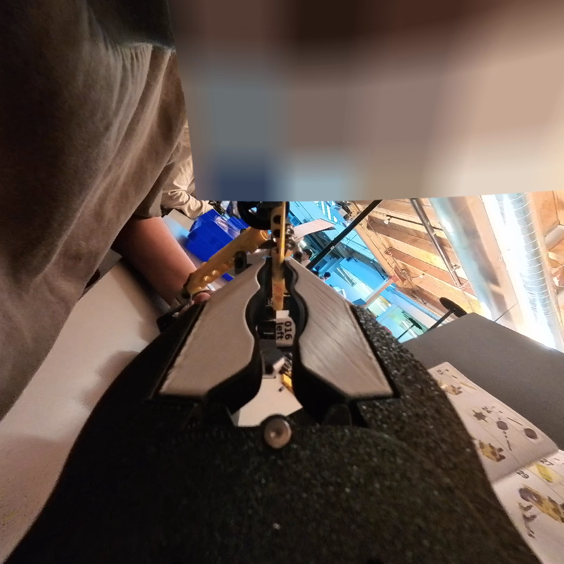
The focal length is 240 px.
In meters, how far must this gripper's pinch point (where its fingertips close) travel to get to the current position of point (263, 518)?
0.12

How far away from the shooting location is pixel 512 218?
2285 millimetres

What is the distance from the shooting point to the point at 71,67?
10.3 cm

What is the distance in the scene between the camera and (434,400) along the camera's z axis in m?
0.06

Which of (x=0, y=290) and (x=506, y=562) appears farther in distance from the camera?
(x=0, y=290)

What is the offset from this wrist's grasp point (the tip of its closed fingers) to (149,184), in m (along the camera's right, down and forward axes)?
(-0.137, -0.087, 0.093)

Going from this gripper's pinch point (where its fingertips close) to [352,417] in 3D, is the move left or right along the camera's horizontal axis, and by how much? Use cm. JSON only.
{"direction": "right", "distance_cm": 1.8}

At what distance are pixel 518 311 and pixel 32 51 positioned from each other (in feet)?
17.91

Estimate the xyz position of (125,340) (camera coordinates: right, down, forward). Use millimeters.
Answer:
(-165, 62, 250)

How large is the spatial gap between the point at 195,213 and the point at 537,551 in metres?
1.25

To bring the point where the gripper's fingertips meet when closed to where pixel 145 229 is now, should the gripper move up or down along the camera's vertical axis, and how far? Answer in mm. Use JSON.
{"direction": "up", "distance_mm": 63}

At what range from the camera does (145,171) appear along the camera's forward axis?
230 millimetres

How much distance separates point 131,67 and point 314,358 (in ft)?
0.61

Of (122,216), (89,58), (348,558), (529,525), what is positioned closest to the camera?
(348,558)

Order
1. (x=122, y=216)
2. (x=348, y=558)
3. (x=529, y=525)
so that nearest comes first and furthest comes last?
(x=348, y=558) < (x=122, y=216) < (x=529, y=525)

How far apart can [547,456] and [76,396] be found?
55.4 cm

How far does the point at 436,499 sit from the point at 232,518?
1.44 inches

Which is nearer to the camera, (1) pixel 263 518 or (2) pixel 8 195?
(1) pixel 263 518

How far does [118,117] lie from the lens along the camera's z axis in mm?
141

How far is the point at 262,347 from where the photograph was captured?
223 mm

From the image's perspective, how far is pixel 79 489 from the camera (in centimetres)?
4.7

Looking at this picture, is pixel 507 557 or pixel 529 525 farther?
pixel 529 525

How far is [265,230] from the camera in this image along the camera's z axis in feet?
0.52

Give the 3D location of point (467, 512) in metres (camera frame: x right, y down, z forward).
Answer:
(0.032, 0.040, 0.041)

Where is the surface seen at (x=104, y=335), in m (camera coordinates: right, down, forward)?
(-0.176, 0.053, 0.235)

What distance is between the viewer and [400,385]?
6.6 centimetres

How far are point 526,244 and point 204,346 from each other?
11.466 feet
